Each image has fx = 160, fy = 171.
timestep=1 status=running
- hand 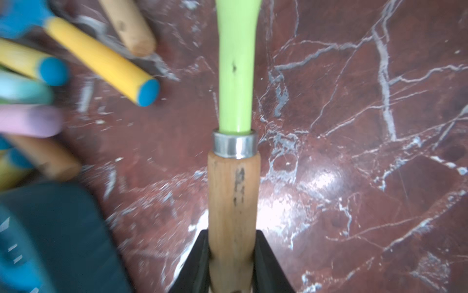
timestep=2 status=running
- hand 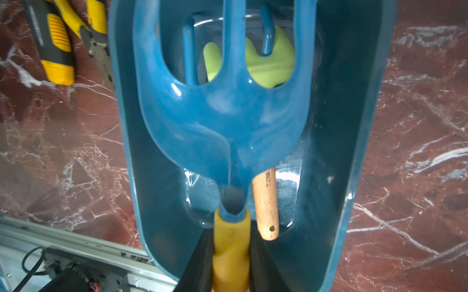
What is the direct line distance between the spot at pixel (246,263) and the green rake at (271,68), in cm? Around 12.0 cm.
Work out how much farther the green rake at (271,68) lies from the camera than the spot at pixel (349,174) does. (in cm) About 3.1 cm further away.
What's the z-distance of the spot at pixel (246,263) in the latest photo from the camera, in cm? 7.5 cm, roughly.
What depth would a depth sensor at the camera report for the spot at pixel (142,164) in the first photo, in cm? Looks like 17.0 cm.
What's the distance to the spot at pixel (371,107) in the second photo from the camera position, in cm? Depth: 8.6 cm.
